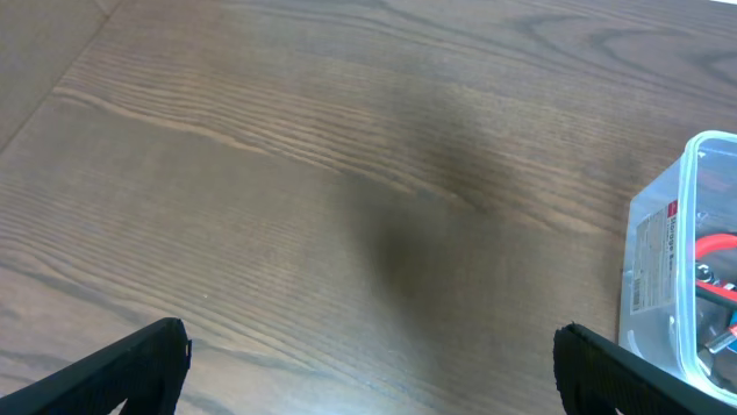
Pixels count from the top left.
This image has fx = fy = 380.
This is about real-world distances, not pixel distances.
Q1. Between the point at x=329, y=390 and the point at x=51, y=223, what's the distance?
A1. 12.9 inches

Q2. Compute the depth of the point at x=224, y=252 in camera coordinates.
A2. 14.2 inches

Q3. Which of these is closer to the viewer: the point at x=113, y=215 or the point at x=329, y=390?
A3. The point at x=329, y=390

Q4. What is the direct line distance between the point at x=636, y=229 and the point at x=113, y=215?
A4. 19.5 inches

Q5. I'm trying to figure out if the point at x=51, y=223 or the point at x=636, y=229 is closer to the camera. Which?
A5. The point at x=636, y=229

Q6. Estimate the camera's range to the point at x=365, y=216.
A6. 14.5 inches

